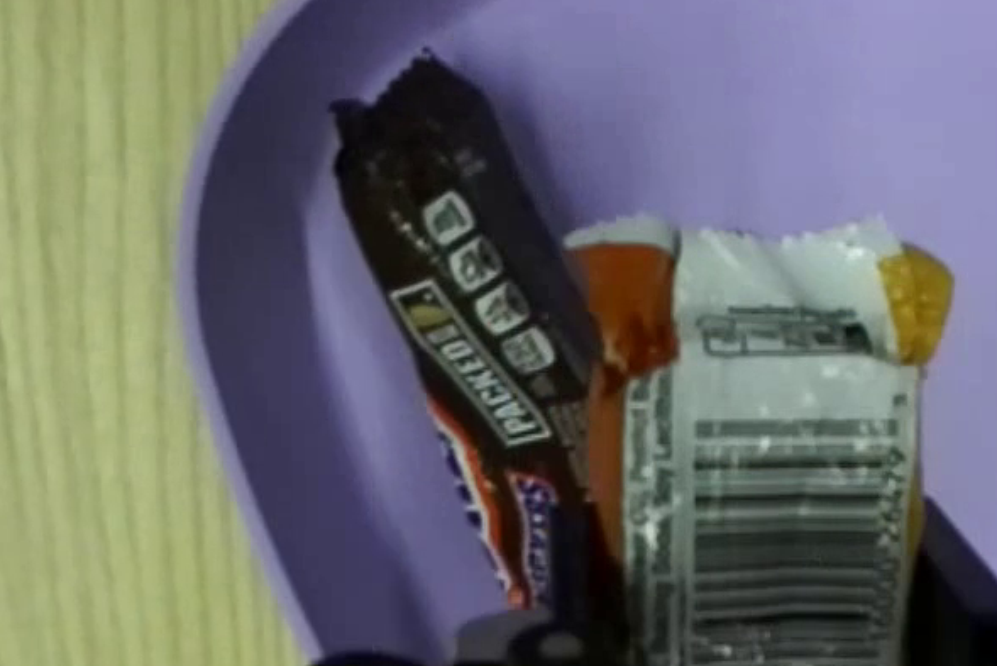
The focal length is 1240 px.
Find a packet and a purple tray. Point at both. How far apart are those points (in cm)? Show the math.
Packet: at (767, 336), depth ~ 14.2 cm
Purple tray: at (789, 39), depth ~ 22.3 cm
Offset across the image ~ 6.4 cm
Depth offset = 22.3 - 14.2 = 8.1 cm
Total distance = sqrt(offset across the image**2 + depth offset**2) = sqrt(6.4**2 + 8.1**2) = 10.3 cm
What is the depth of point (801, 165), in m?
0.228
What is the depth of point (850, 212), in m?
0.230
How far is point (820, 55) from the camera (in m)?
0.223
